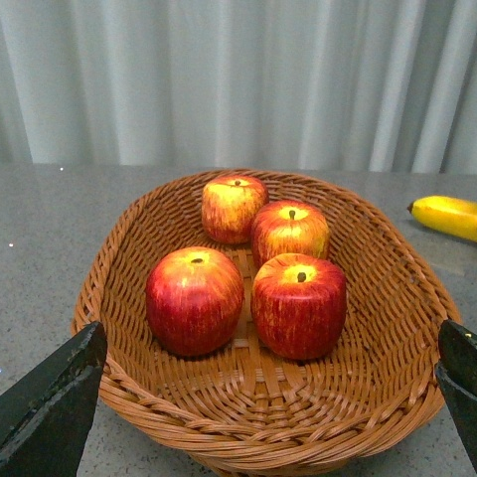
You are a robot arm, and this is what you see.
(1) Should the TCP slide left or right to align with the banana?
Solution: Right.
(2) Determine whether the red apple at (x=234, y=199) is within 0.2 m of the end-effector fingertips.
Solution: No.
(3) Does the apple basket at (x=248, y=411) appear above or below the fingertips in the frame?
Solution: Below.
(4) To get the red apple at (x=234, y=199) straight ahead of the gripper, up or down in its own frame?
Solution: Down.
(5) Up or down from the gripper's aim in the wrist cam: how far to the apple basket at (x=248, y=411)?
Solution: 0.136 m down.
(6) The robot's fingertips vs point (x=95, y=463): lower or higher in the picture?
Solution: Higher.
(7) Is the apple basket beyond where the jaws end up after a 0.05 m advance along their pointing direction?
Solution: Yes.
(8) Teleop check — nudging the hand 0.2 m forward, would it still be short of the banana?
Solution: Yes.
